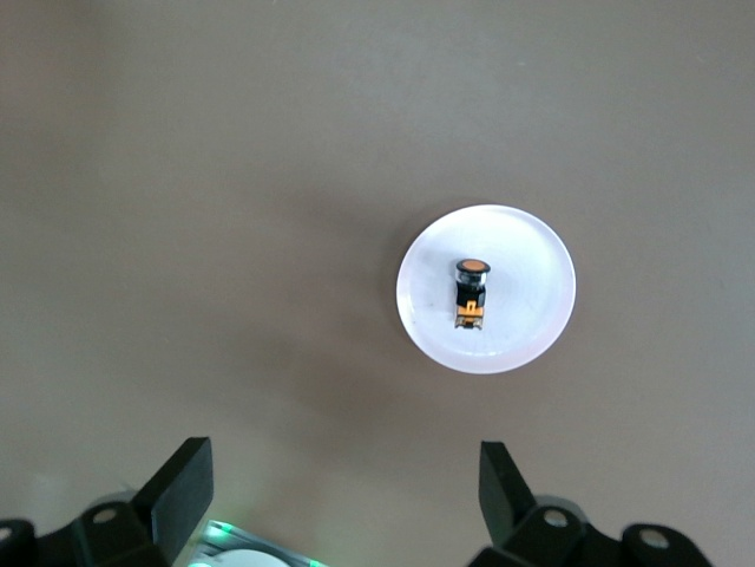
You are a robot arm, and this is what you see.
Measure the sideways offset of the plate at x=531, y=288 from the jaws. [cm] For the plate at x=531, y=288: 17.5 cm right.
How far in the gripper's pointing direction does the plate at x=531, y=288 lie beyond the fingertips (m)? Roughly 0.326 m.
